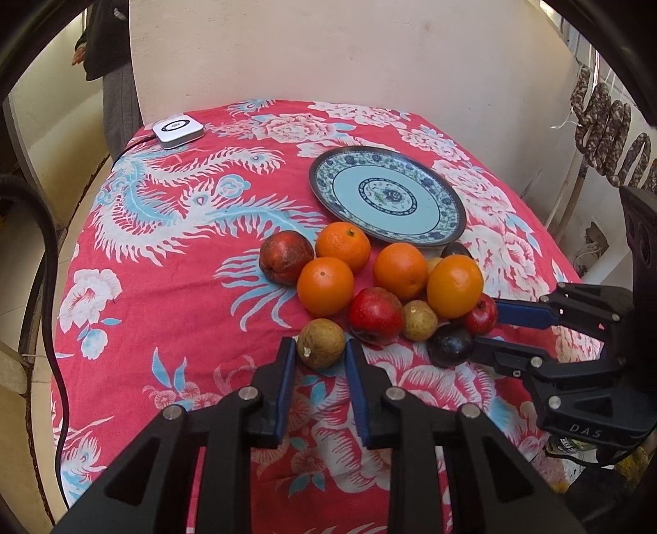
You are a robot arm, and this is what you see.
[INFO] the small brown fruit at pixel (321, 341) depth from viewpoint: 0.11 metres
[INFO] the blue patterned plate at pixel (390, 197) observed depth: 0.21 metres
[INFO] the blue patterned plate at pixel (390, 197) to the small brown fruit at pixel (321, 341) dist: 0.16 metres
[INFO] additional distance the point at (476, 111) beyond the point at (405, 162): 0.20 metres
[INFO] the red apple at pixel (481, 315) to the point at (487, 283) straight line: 0.07 metres
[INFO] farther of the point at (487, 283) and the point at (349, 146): the point at (349, 146)
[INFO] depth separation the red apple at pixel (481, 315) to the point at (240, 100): 0.21 metres
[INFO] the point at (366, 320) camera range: 0.12 metres
